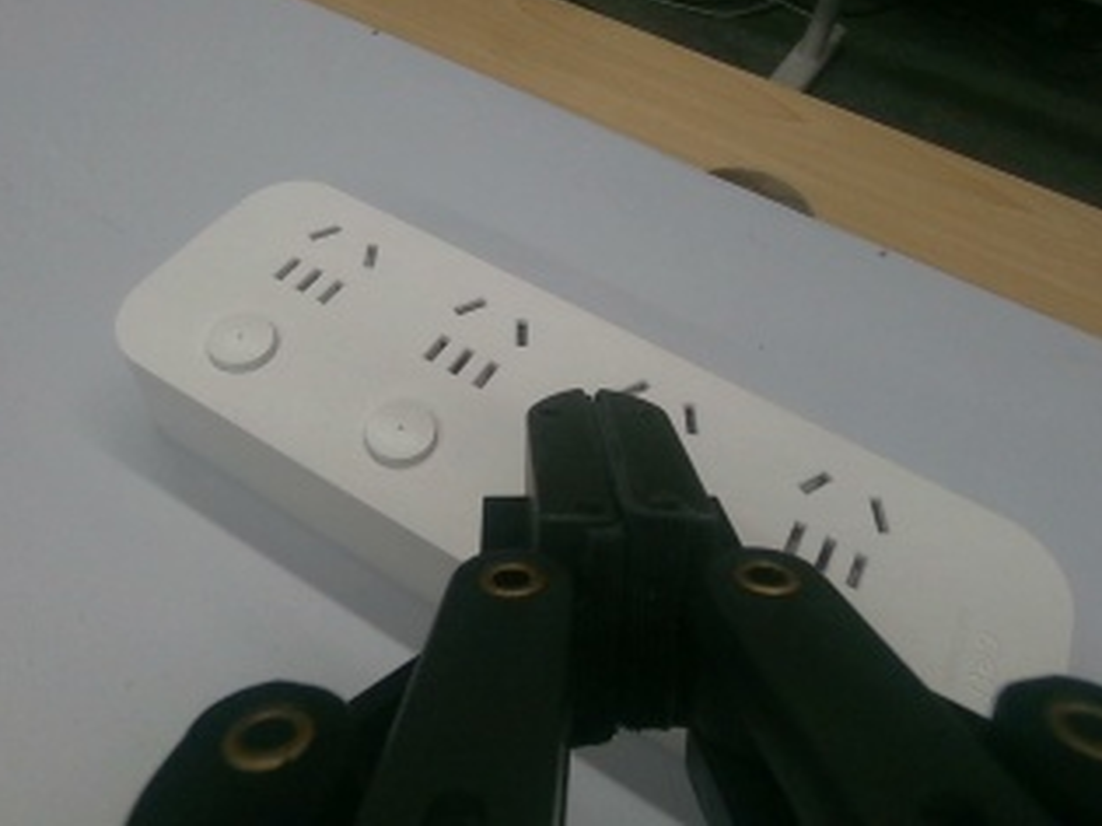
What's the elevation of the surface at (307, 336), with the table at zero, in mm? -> 32mm.
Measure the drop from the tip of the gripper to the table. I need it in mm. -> 68mm.
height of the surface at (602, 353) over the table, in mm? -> 32mm.
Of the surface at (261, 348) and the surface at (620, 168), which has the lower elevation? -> The surface at (620, 168).
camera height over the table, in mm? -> 164mm.
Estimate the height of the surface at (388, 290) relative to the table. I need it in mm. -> 32mm.
